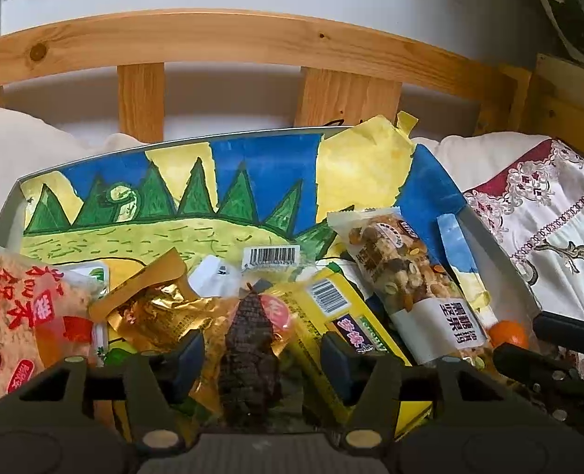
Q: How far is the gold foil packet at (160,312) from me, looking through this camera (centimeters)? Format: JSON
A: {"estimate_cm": 17.0}
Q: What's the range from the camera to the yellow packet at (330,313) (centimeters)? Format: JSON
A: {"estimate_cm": 18.1}
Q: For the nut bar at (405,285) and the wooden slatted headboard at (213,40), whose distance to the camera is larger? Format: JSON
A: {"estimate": "wooden slatted headboard"}
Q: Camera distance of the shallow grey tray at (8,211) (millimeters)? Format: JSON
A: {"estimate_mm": 203}
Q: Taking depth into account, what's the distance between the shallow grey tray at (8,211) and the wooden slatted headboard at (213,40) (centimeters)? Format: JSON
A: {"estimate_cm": 23.6}
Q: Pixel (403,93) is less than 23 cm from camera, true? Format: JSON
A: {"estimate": false}
